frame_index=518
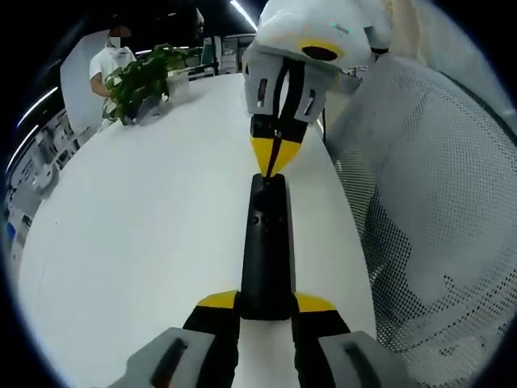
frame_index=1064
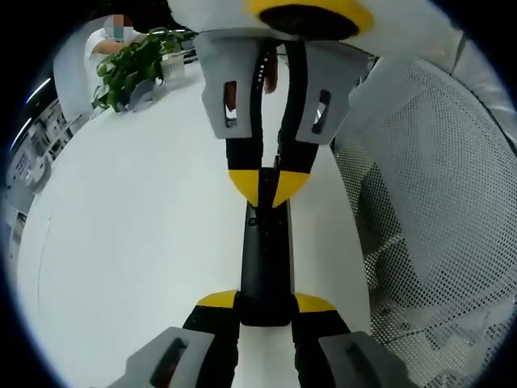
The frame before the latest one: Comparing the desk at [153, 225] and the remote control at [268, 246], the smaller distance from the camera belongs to the remote control.
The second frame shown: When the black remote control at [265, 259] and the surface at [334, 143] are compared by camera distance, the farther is the surface at [334, 143].
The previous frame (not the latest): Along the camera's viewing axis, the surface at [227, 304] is 3 in out.
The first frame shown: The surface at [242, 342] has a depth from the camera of 4 in.
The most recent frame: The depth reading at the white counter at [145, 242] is 5 in.
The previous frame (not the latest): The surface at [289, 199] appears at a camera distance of 7 in.
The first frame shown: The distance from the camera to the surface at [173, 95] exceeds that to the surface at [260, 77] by 13 in.
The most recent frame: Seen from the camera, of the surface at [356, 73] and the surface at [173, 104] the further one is the surface at [173, 104].
